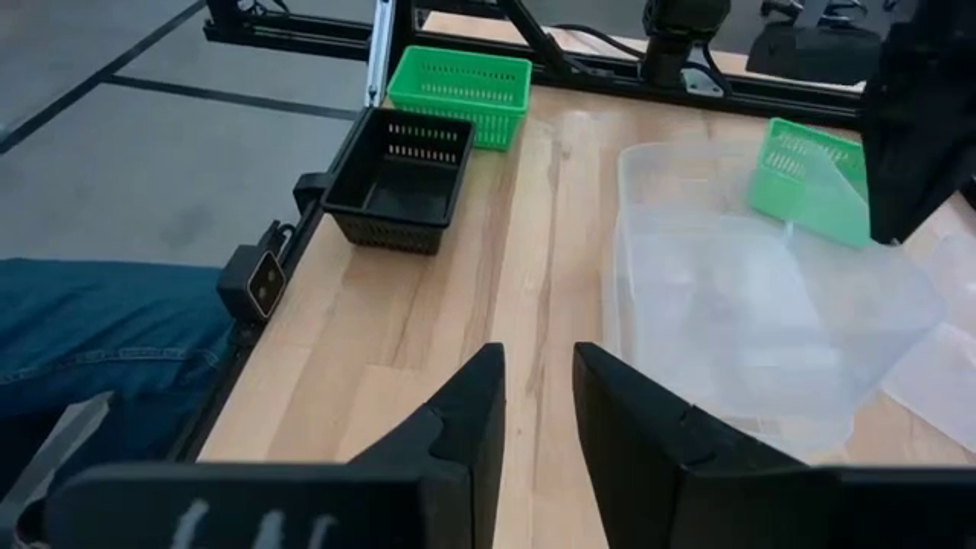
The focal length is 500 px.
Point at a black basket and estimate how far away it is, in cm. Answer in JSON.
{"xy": [398, 166], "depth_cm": 53.0}
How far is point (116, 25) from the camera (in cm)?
233.9
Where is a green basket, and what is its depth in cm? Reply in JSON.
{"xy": [455, 84], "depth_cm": 59.7}
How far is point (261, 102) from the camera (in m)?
2.01
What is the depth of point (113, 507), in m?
0.04
